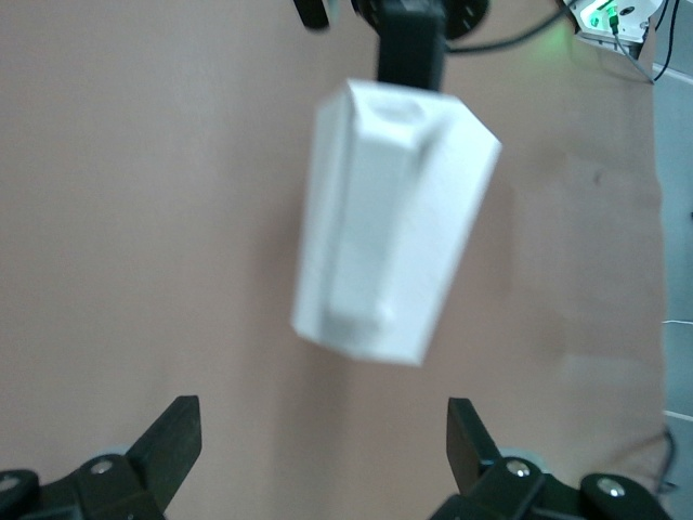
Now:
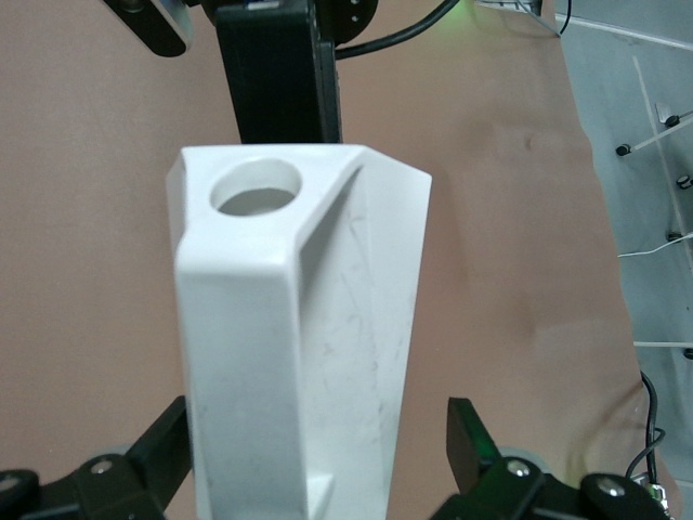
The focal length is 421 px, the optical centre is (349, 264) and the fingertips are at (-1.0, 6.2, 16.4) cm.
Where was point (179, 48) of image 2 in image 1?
[324, 25]
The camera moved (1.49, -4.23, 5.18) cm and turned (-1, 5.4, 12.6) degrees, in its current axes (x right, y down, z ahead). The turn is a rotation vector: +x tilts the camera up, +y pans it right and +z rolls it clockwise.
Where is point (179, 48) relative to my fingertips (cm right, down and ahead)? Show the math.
Match in image 1: (324, 25)
Lens distortion: small
With the camera's turn undone = (324, 25) rotated by (1, -5.4, -12.6) degrees = (230, 27)
Parallax in x = 230 - 179 = 51 px
Pixels from centre = 230 - 349 = -119 px
Depth = (focal length * move right - pixels from centre * move ahead) / parallax = (421 * 1.49 - (-119) * 5.18) / 51 = (627.29 - (-616.42)) / 51 = 1243.71 / 51 = 24.4 cm
Right of the camera: about -10.0 cm
Down from the camera: about -12.7 cm
Offset = (right, down, depth) - fingertips = (-10.0, -12.7, 24.4) - (-1.0, 6.2, 16.4) = (-9.0, -18.9, 8.0) cm
Between the fingers? no
